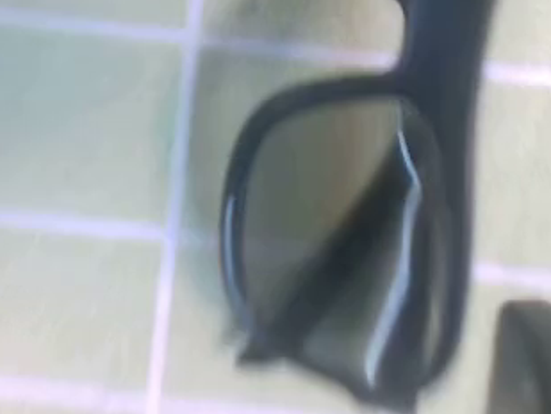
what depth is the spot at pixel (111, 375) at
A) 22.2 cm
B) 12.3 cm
A)
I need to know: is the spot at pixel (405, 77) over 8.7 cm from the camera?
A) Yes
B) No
A)
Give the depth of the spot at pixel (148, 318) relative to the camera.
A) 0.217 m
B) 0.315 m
A)
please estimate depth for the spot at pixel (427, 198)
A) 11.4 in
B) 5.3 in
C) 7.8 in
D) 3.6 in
C)
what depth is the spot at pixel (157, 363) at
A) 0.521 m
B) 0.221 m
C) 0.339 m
B)
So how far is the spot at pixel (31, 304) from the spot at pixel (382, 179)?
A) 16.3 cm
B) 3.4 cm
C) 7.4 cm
C)
